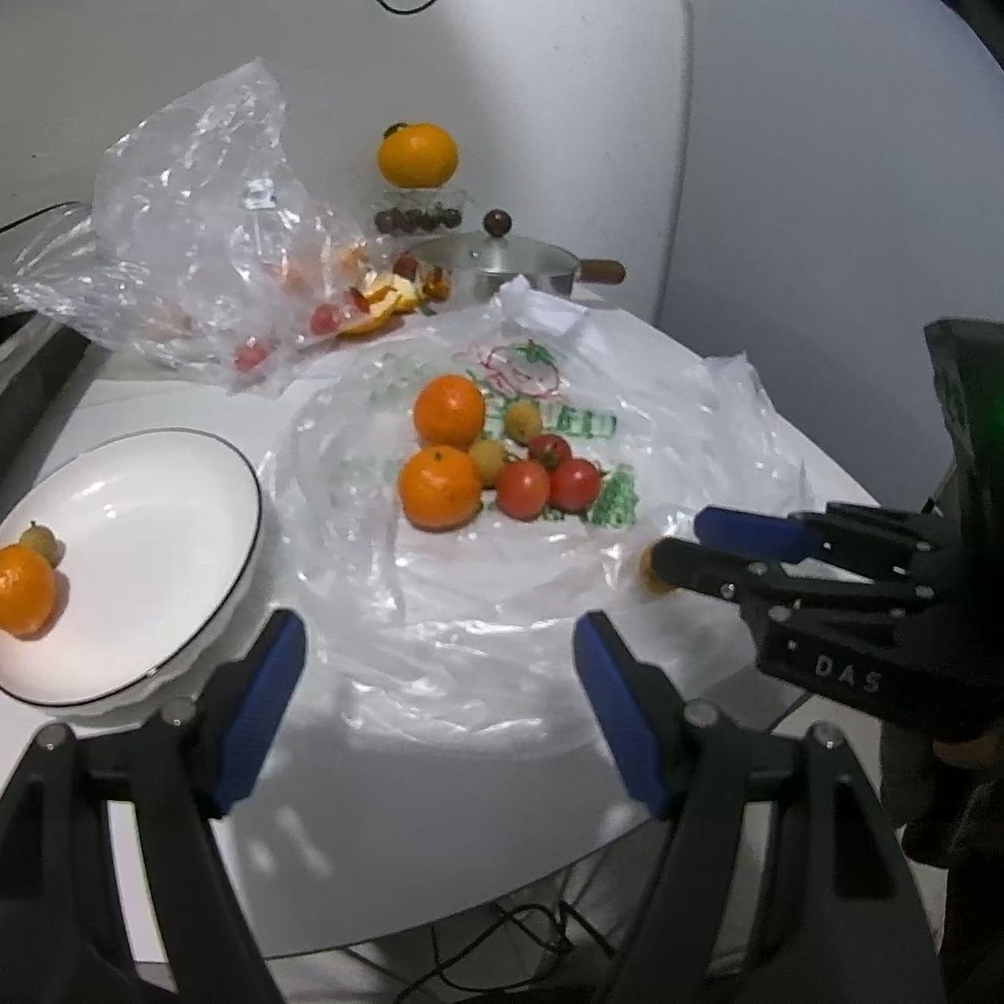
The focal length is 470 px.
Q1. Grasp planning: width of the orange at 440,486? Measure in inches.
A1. 1.5in

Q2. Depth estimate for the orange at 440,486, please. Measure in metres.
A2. 0.218m

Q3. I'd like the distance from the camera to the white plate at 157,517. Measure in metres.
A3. 0.229m

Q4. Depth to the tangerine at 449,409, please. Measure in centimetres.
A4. 25.7cm

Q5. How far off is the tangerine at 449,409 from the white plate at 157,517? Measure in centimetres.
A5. 17.4cm

